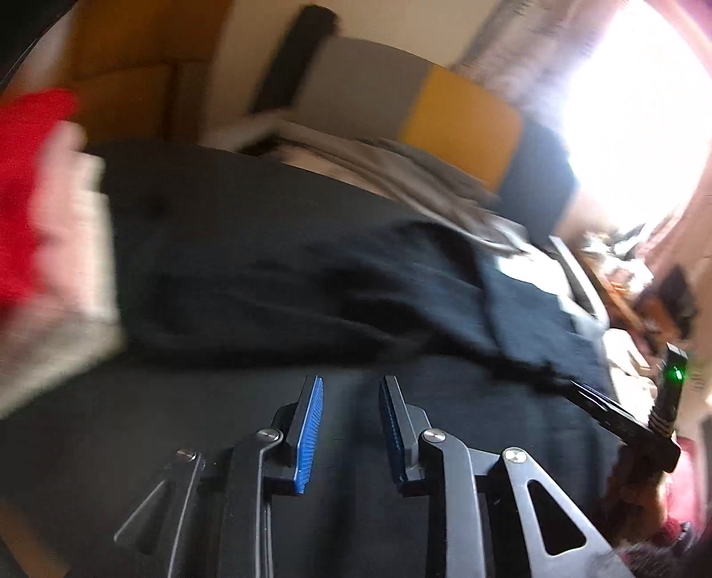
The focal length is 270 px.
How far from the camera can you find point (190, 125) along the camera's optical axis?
81.8 cm

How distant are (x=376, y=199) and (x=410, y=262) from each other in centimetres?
17.3

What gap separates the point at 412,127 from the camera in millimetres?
727

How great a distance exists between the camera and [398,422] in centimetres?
8.6

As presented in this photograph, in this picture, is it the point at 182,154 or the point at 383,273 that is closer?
the point at 383,273

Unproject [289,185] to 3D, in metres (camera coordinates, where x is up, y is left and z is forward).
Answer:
(0.171, 0.082, 0.347)

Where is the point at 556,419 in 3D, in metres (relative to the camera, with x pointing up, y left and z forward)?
(-0.117, -0.218, 0.209)

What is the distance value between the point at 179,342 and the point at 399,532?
0.189 meters

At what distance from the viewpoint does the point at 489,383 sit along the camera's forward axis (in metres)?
0.211

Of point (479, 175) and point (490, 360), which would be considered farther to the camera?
point (479, 175)

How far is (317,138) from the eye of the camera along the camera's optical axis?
658 millimetres

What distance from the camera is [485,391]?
0.670ft

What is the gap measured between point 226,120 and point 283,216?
3.606 feet

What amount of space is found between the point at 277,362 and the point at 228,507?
0.442 ft

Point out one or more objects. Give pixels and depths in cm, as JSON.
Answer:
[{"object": "sweater", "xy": [312, 289], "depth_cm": 23.0}]

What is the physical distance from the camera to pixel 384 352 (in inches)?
7.68

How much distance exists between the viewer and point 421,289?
0.238 metres

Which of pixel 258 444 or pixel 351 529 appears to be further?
pixel 351 529
